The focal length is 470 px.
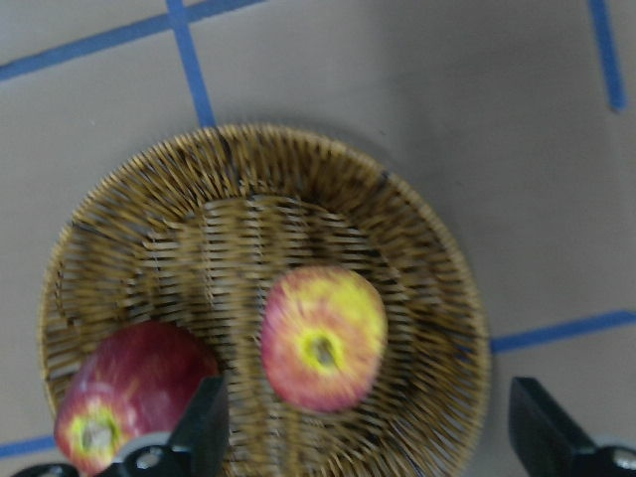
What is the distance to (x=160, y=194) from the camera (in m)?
0.288

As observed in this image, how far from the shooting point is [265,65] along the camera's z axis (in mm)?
293

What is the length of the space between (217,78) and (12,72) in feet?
0.445

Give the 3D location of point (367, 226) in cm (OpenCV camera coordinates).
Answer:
(2.5, -0.7, 29.1)

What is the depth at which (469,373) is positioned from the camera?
0.274 m

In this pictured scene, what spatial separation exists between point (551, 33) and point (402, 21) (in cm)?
9.0

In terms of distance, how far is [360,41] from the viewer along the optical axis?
0.288 m

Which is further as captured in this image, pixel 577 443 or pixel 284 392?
pixel 284 392

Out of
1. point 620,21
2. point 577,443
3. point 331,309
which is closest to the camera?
point 577,443

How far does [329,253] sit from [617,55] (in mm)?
214

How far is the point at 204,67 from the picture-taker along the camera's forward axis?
295 mm

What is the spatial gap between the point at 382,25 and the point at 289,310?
0.182m

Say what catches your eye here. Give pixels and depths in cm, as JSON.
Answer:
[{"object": "dark red apple", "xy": [129, 401], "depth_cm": 24.7}]

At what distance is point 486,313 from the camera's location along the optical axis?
305mm

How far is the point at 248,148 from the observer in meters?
0.270

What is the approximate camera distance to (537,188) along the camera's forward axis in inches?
11.51

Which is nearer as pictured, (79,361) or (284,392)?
(284,392)

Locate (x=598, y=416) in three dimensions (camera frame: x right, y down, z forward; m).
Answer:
(0.182, 0.120, 0.309)
